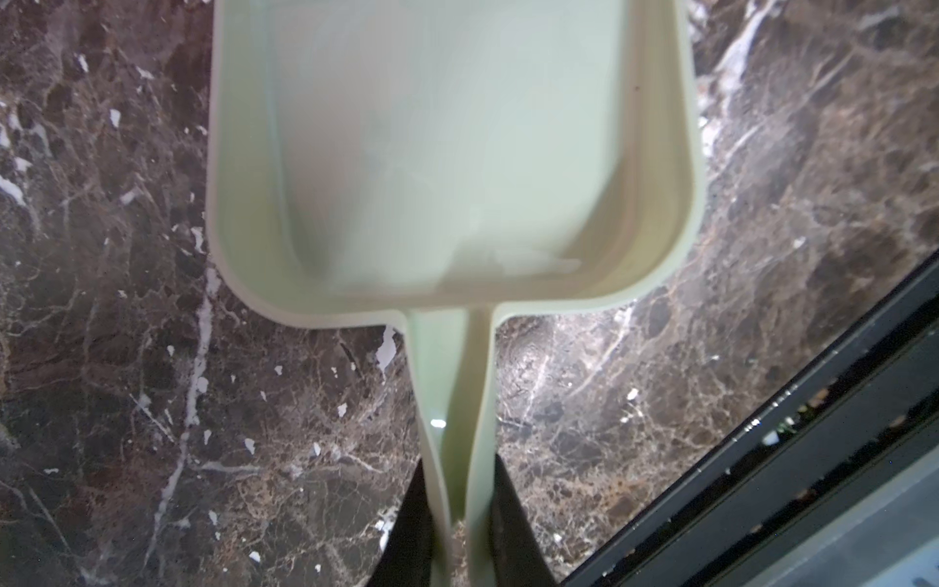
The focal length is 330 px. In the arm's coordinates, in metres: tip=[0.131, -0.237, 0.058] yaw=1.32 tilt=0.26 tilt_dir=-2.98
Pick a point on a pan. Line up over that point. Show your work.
Pan: at (447, 152)
Where the gripper would land: (470, 380)
Error right in the image ≈ -0.006 m
Error up in the image ≈ 0.085 m
Image right, in the arm's axes = (cos(yaw), sin(yaw)) = (cos(1.32), sin(1.32)) = (0.248, 0.969)
Image up, in the arm's axes = (-sin(yaw), cos(yaw)) = (-0.969, 0.248)
Move = error right × image right + error up × image up = -0.006 × (0.248, 0.969) + 0.085 × (-0.969, 0.248) = (-0.084, 0.015) m
New position = tip + move = (0.131, -0.237) + (-0.084, 0.015) = (0.047, -0.222) m
Length of the move = √((-0.084)² + 0.015²) = 0.085 m
Lined up to begin with (within 0.02 m)? 0.085 ≥ 0.02, so no
